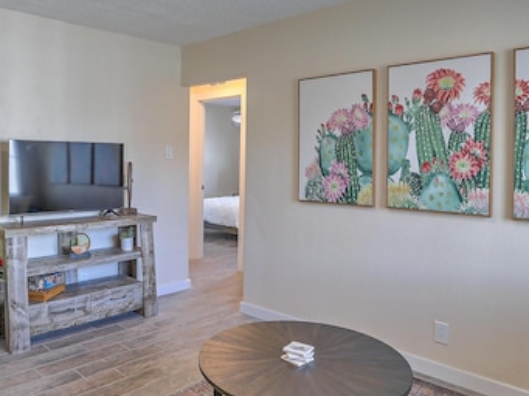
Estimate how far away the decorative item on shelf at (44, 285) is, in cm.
350.7
